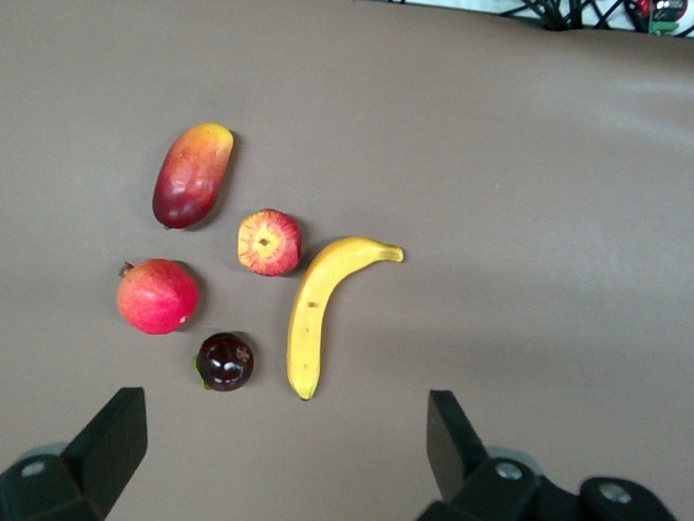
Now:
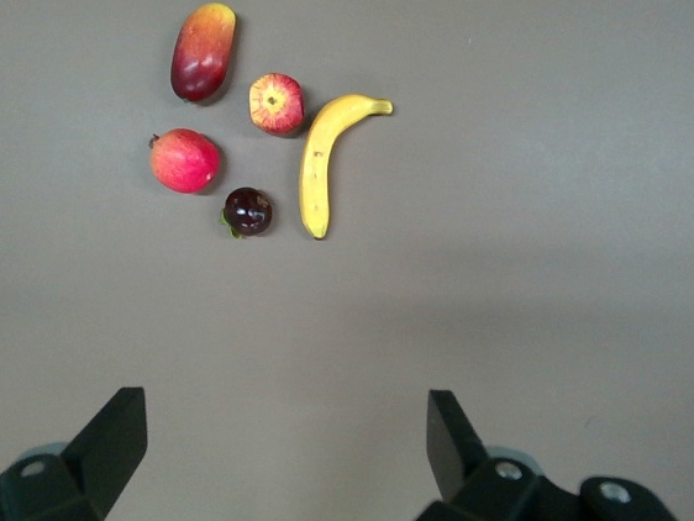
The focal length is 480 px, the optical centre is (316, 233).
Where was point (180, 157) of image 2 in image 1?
[151, 298]
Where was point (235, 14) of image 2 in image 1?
[233, 135]
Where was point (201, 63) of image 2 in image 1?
[189, 189]
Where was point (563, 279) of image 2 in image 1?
[592, 471]
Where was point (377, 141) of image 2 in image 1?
[382, 289]
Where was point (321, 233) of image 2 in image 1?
[308, 394]
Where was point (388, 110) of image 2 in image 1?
[398, 258]
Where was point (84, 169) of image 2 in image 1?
[45, 288]
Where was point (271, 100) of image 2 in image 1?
[262, 242]
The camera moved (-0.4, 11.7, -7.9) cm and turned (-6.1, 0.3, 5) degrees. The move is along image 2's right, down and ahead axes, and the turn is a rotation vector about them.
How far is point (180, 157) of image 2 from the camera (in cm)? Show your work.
Match in image 1: (151, 298)
Lens distortion: small
With the camera's turn undone = (151, 298) rotated by (6.1, -0.3, -5) degrees = (154, 261)
Parallax in y = 261 - 157 = 104 px
Pixels from centre = 261 - 233 = 28 px
Depth = (focal length · move down - pixels from centre · move ahead) / parallax = (480 · 11.7 - 28 · (-7.9)) / 104 = (5616 - (-221.2)) / 104 = 5837.2 / 104 = 56.1 cm
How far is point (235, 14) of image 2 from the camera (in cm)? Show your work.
Match in image 1: (233, 135)
Lens distortion: small
With the camera's turn undone = (233, 135) rotated by (6.1, -0.3, -5) degrees = (217, 88)
Parallax in y = 88 - 14 = 74 px
Pixels from centre = 88 - 233 = -145 px
Depth = (focal length · move down - pixels from centre · move ahead) / parallax = (480 · 11.7 - (-145) · (-7.9)) / 74 = (5616 - 1145.5) / 74 = 4470.5 / 74 = 60.4 cm
